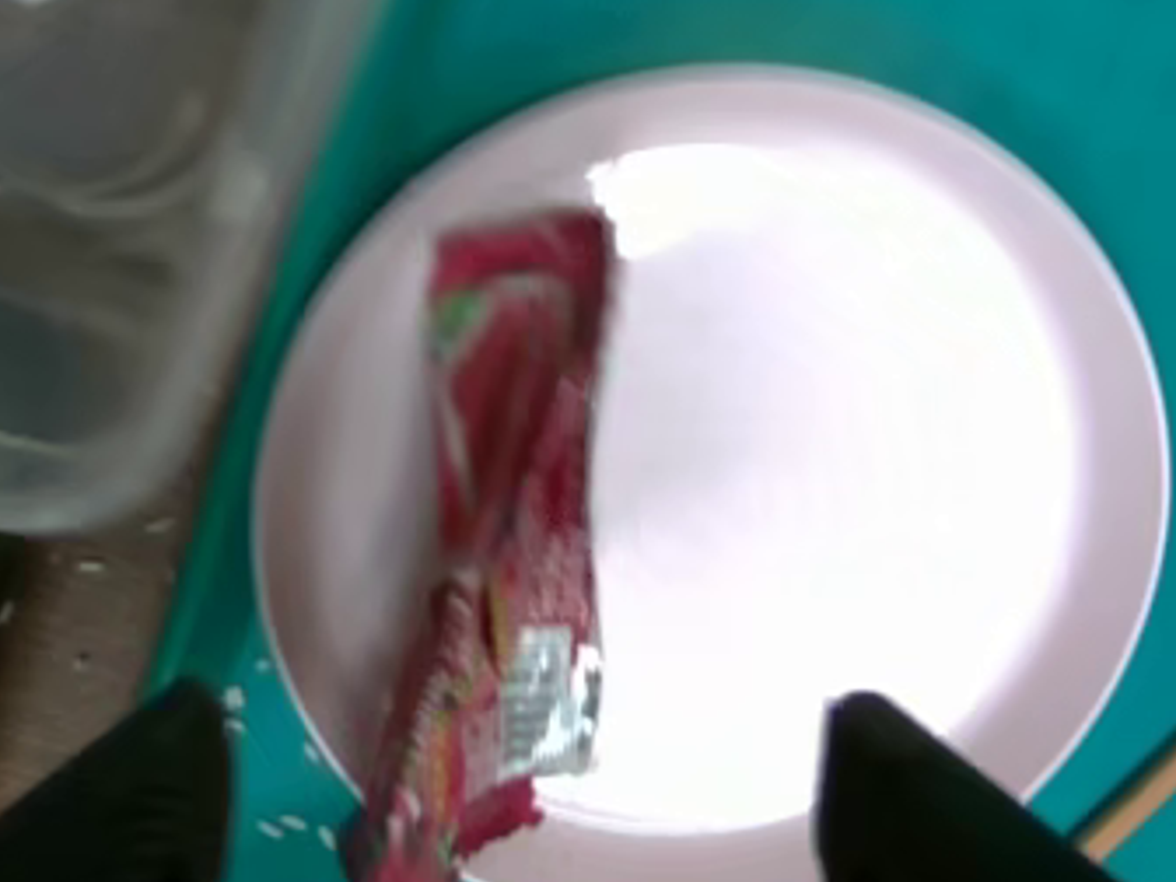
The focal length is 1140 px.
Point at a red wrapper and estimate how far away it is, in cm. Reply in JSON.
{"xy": [495, 705], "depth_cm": 23.4}
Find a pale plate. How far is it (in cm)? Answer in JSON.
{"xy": [883, 439], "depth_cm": 24.7}
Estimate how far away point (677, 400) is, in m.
0.243
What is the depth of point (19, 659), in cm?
25.5
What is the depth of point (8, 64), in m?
0.222
